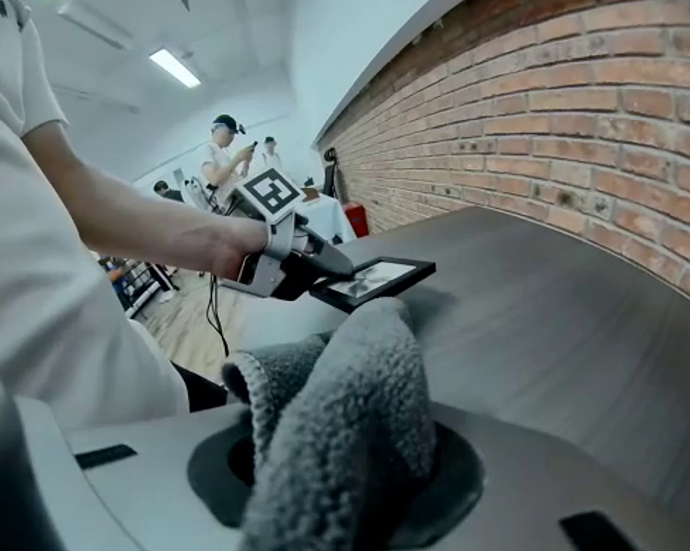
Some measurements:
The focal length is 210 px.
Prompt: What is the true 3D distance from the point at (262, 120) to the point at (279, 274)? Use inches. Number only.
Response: 163.5

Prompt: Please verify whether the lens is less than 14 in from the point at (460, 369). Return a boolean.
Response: true

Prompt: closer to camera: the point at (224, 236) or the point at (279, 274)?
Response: point at (224, 236)

